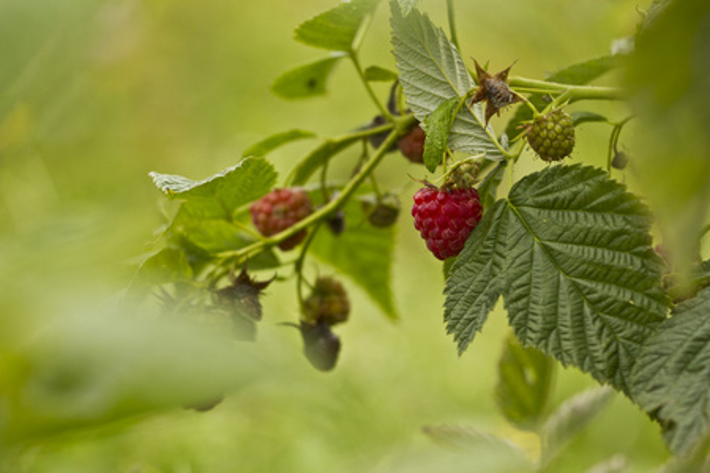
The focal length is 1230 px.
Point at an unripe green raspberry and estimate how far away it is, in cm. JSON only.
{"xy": [551, 136], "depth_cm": 32.0}
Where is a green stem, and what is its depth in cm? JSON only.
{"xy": [332, 204], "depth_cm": 40.0}
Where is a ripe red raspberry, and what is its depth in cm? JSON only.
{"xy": [445, 218], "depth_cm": 32.9}
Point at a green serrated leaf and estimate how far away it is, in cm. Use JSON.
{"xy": [564, 271], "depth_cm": 32.4}
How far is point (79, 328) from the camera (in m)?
0.22
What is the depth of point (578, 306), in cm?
31.6
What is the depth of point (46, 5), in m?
0.32
